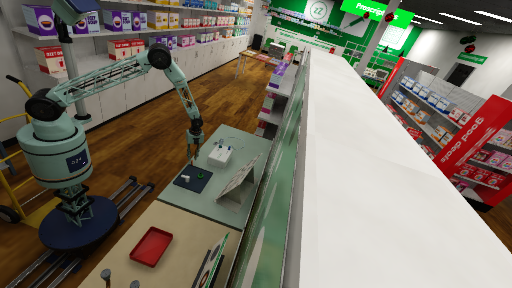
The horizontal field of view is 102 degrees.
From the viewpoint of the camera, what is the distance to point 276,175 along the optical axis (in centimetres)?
79.1

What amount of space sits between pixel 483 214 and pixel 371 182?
519.3 cm

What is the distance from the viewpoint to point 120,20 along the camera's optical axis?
2840 mm

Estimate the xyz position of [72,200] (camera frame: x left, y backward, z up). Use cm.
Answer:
(127.4, -146.0, -39.2)

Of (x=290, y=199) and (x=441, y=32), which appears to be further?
(x=441, y=32)

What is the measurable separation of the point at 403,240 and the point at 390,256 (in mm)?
44

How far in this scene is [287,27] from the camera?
13101 millimetres

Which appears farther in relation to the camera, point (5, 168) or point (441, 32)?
point (441, 32)

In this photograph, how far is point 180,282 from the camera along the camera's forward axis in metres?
1.040

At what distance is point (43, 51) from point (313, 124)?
9.591 ft

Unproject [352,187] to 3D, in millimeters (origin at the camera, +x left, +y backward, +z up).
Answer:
(-159, -345, -71)

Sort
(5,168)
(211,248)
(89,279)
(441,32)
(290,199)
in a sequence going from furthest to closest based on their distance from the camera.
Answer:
(441,32)
(5,168)
(211,248)
(89,279)
(290,199)

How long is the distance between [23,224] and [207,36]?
511.6 centimetres

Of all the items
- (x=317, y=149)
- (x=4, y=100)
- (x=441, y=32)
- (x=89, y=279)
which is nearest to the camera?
(x=317, y=149)

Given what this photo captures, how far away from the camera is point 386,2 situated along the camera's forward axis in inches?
299.14

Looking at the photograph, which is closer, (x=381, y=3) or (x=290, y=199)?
(x=290, y=199)

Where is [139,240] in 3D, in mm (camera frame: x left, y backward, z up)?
(639, -1152, -529)

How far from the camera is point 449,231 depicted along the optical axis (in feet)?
1.038

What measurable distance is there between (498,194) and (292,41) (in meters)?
9.442

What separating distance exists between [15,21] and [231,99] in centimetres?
347.7

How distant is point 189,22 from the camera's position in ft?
14.578

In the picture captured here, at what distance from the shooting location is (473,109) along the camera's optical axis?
13.403 feet

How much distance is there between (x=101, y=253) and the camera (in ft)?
5.769
